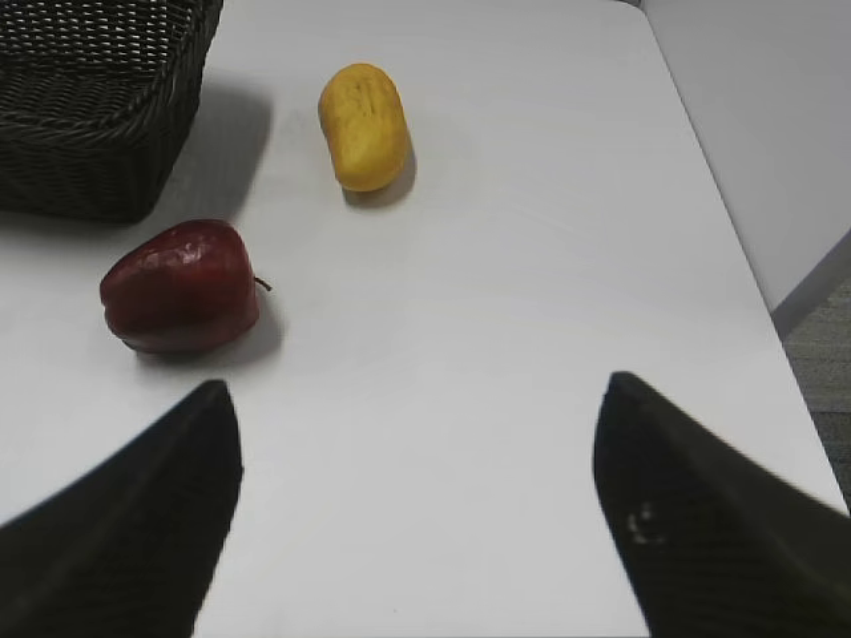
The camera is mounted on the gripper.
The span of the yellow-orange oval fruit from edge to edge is 6 cm.
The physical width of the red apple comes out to 8 cm.
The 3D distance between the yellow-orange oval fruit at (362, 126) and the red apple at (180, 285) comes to 17 cm.
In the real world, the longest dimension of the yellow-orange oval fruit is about 10 cm.
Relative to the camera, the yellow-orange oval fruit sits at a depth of 44 cm.
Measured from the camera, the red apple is 33 cm away.
